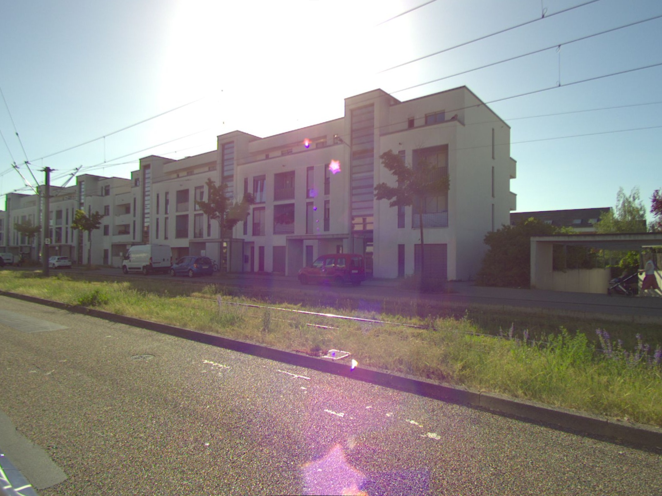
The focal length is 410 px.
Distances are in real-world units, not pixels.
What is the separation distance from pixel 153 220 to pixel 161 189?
3.87 metres

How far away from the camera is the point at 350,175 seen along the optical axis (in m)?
30.9

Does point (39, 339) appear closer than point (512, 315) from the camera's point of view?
Yes

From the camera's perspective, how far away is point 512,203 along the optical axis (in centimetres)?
3574

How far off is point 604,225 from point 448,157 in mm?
36071

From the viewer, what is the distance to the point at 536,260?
20.6 m

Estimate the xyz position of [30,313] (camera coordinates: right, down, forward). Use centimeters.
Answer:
(-763, 161, 1024)

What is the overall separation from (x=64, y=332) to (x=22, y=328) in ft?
3.80

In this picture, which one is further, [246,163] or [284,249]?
[246,163]

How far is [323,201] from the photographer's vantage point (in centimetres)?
3225

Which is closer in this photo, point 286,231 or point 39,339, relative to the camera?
point 39,339

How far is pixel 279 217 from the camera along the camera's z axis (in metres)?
34.4

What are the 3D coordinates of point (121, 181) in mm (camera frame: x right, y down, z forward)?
(-30233, -9343, 58531)

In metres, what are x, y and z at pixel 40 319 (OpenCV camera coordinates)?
(-6.60, 1.57, 9.16)

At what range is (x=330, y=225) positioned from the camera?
31.8m

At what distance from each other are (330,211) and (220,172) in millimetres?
14714

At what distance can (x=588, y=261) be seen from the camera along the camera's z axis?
29607 mm

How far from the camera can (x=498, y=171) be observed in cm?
3281

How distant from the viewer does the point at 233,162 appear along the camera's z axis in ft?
127

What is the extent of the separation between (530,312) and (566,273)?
560 inches

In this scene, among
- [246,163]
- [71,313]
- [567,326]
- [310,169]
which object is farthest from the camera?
[246,163]

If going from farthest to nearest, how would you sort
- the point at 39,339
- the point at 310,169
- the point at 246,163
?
the point at 246,163 → the point at 310,169 → the point at 39,339

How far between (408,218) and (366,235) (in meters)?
5.67
